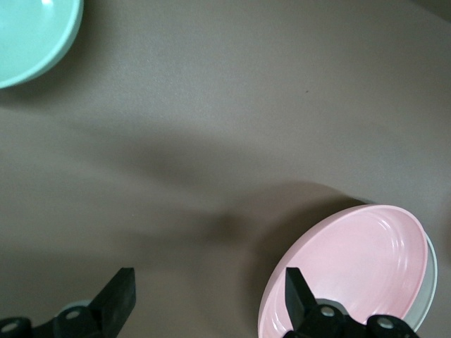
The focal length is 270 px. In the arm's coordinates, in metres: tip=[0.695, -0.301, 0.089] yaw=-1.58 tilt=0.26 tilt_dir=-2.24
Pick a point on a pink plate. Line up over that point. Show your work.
Pink plate: pixel (352, 270)
Going straight down, the gripper lands at: (196, 215)
Gap right in the picture ≈ 0.164 m
Gap up in the picture ≈ -0.077 m
Picture right, in the arm's axes = (cos(yaw), sin(yaw)) = (cos(-1.58), sin(-1.58)) = (-0.009, -1.000)
Picture up, in the arm's axes = (-sin(yaw), cos(yaw)) = (1.000, -0.009)
Move = gap right × picture right + gap up × picture up = 0.164 × (-0.009, -1.000) + (-0.077) × (1.000, -0.009) = (-0.078, -0.163) m
Target = tip + move = (0.695, -0.301) + (-0.078, -0.163) = (0.617, -0.464) m
Distance to move = √((-0.078)² + (-0.163)²) = 0.181 m
Lined up to begin with (within 0.02 m)? 0.181 ≥ 0.02, so no
